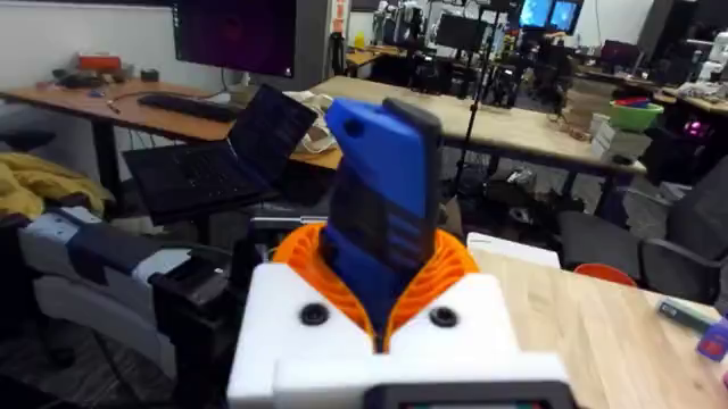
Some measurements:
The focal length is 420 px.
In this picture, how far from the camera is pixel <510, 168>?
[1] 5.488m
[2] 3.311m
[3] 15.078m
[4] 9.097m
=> [2] 3.311m
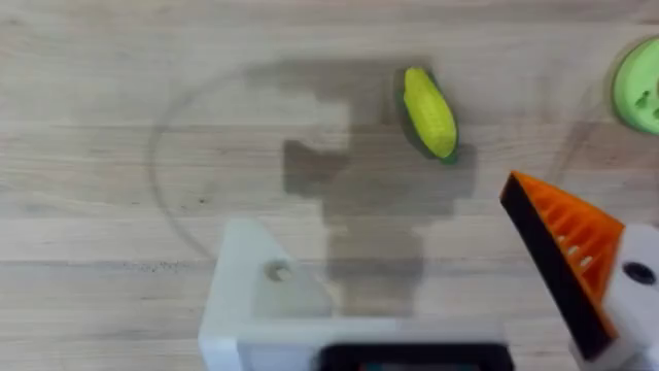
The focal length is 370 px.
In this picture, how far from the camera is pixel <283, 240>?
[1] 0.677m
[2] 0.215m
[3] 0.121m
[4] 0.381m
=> [4] 0.381m
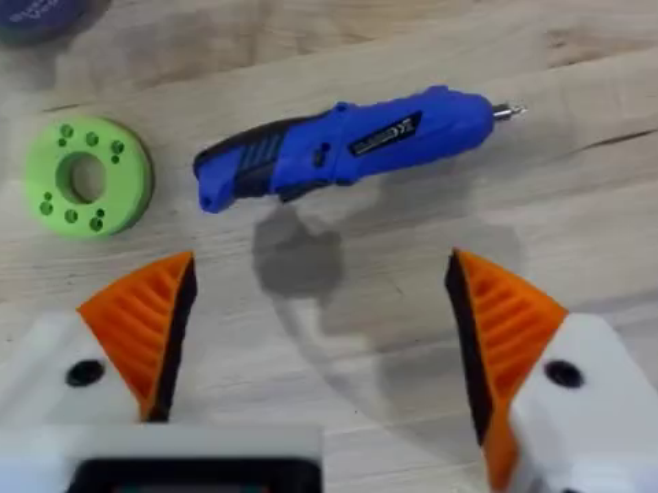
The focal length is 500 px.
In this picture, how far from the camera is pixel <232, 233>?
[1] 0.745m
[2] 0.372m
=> [2] 0.372m
